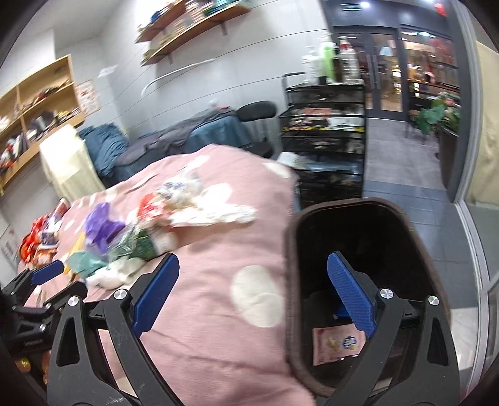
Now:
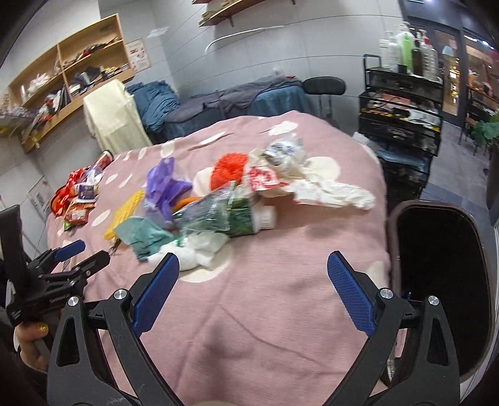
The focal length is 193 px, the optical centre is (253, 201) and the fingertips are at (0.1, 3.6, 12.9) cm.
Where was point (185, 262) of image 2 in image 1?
[111, 281]
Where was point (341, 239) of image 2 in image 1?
[215, 251]
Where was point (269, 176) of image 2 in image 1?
[157, 209]
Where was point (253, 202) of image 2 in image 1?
[153, 231]
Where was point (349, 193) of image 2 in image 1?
[223, 212]
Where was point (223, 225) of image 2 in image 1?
[134, 250]
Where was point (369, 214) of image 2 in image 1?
[252, 226]
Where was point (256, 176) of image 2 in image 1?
[150, 210]
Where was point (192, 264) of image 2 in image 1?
[117, 282]
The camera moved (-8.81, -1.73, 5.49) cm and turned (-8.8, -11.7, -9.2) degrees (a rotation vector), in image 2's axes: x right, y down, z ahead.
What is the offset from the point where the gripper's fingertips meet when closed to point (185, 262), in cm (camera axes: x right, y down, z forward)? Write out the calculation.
In image 1: (111, 281)
Lens distortion: too large to triangulate
Estimated depth: about 18.4 cm
Right of the camera: about -7.0 cm
Down from the camera: about 6.3 cm
From the fingertips = (right, down, depth) - fingertips = (-7.0, 6.3, 18.4) - (0.1, 3.6, 12.9) = (-7.1, 2.7, 5.5) cm
Would the fingertips close on that exact spot? no
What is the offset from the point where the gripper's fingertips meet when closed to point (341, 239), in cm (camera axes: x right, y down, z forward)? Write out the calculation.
In image 1: (215, 251)
Lens distortion: too large to triangulate
Estimated depth: about 16.7 cm
Right of the camera: about 8.4 cm
Down from the camera: about 3.6 cm
From the fingertips = (right, down, depth) - fingertips = (8.4, 3.6, 16.7) - (0.1, 3.6, 12.9) = (8.3, 0.0, 3.8) cm
Would the fingertips close on that exact spot? no
